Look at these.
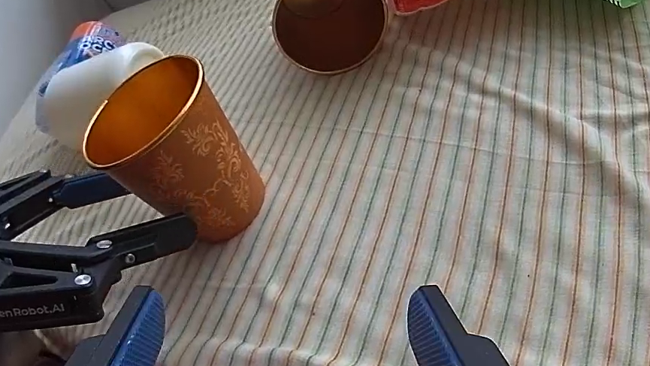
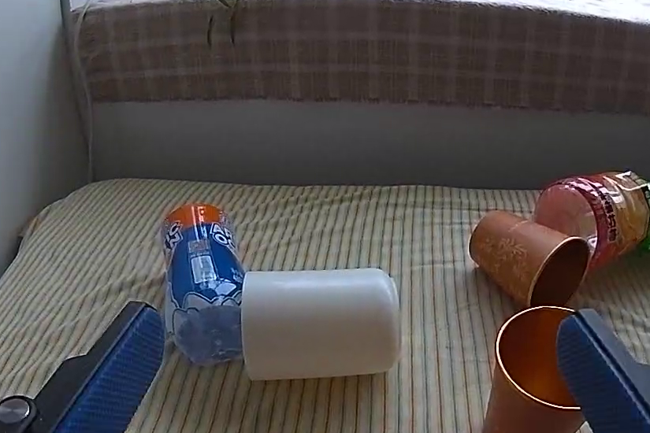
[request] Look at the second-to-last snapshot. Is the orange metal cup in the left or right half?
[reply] Left
